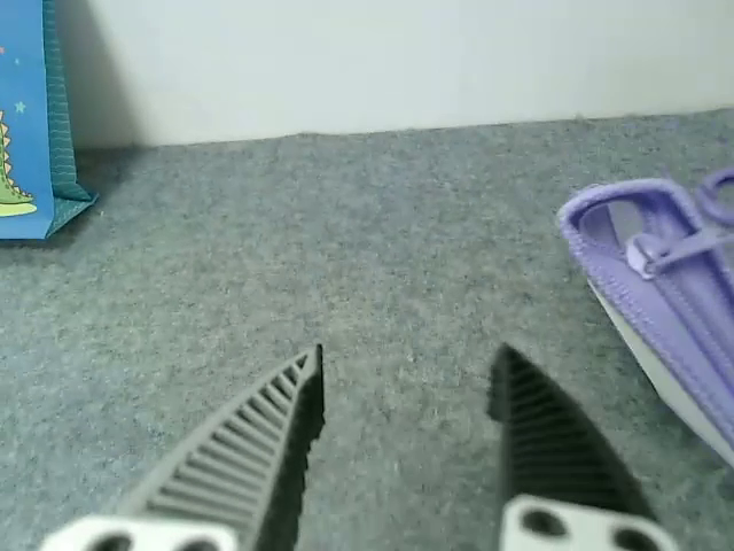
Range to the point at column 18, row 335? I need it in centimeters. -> 37.6 cm
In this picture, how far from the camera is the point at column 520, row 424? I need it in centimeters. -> 10.3 cm
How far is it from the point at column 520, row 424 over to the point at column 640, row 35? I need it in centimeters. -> 49.1 cm
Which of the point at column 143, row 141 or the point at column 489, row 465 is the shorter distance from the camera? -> the point at column 489, row 465
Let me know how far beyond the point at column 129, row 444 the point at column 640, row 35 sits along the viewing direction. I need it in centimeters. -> 16.1 cm
